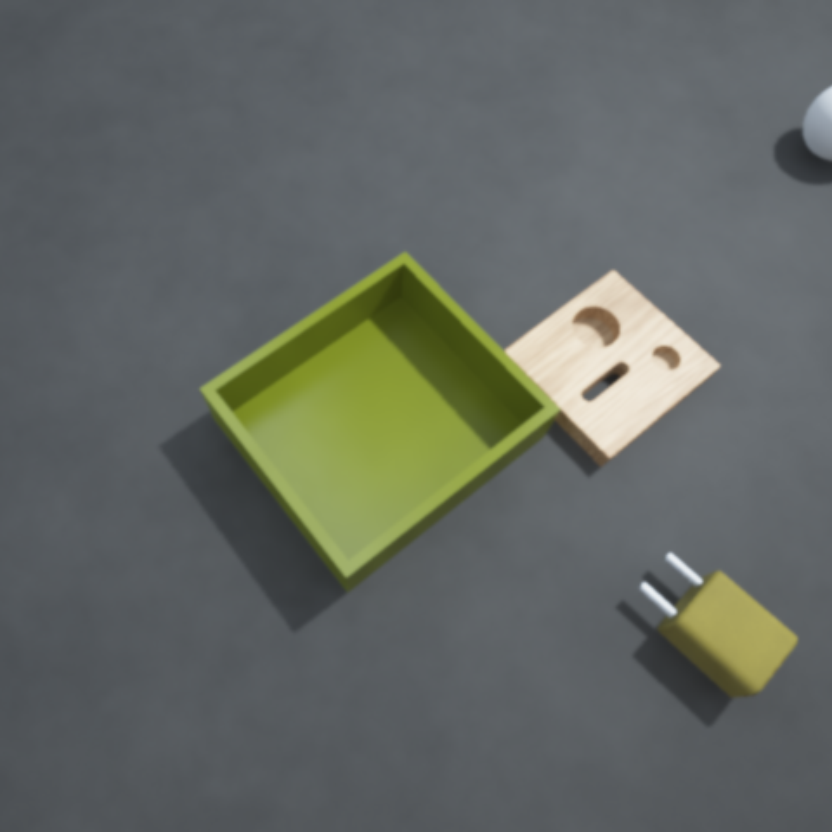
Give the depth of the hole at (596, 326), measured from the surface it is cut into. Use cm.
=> 1.2 cm
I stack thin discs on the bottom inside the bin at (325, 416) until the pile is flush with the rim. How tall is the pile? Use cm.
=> 3.0 cm
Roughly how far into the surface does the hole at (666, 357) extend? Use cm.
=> 0.7 cm
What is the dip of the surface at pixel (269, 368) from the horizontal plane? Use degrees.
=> 90°
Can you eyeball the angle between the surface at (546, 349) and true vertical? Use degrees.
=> 90°
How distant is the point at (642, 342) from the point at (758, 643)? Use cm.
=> 15.1 cm
